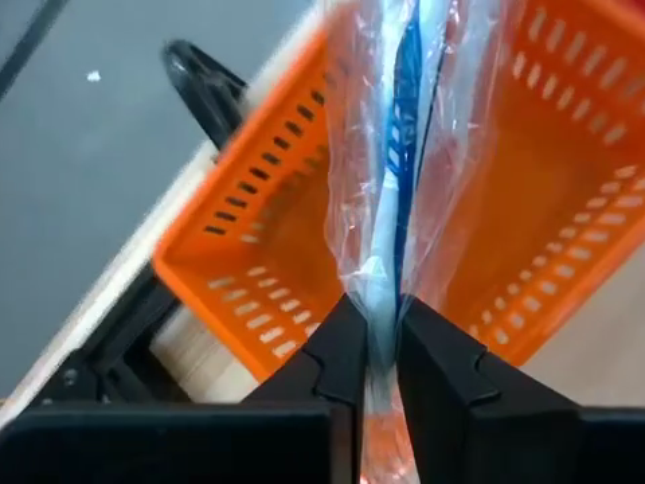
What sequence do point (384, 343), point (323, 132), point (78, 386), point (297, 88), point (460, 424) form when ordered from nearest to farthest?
point (460, 424) < point (384, 343) < point (297, 88) < point (323, 132) < point (78, 386)

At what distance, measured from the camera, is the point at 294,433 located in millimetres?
34

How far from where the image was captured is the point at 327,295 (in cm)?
18.9

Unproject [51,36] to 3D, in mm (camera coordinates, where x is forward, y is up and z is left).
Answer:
(1381, 637, 840)

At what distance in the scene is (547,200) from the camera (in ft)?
0.538

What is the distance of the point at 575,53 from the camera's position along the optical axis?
12.9 cm

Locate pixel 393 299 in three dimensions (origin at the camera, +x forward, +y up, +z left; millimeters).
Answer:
(95, -12, -15)

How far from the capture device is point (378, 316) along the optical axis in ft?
0.311

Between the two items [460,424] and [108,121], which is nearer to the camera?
[460,424]

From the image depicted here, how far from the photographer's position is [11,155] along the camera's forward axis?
4.621 ft

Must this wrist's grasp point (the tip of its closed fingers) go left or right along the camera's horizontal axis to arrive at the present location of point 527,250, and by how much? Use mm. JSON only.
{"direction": "right", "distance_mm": 65}

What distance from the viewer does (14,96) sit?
4.649 feet

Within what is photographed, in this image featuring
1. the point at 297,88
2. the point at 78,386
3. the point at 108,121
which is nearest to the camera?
the point at 297,88

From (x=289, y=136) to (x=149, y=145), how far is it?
1.211 meters

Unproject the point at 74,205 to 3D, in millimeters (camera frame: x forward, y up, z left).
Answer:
(1318, 110, 735)

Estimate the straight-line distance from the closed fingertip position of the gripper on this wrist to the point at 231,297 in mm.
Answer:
67

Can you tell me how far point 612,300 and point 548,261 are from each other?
37 mm

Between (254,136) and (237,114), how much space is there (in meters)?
0.037

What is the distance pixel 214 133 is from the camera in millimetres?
168

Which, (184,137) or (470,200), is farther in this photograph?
(184,137)

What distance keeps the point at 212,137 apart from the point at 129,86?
4.233ft

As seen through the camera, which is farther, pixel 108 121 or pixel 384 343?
pixel 108 121

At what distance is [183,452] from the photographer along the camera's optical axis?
0.035m

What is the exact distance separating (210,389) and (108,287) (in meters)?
0.070

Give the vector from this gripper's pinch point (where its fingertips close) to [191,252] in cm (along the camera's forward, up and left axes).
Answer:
(5.0, 1.6, 6.2)

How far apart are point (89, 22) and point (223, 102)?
4.823 ft

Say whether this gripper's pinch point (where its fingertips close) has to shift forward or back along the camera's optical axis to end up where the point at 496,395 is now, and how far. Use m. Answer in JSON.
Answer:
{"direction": "back", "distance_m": 0.049}
